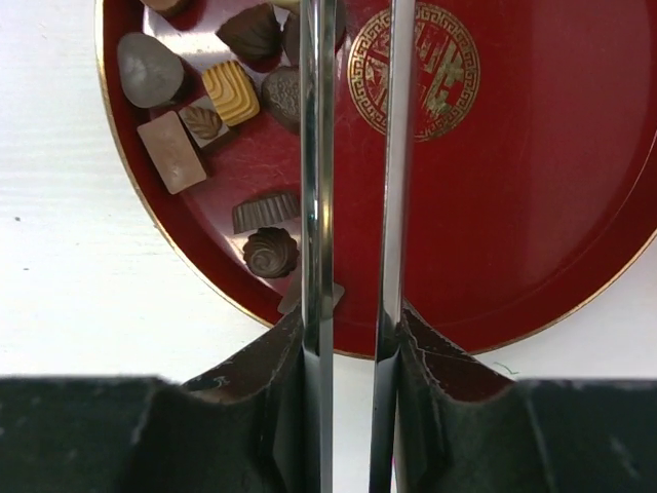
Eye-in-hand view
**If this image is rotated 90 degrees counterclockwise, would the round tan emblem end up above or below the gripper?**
above

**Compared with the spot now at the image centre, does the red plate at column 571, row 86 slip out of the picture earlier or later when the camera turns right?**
later

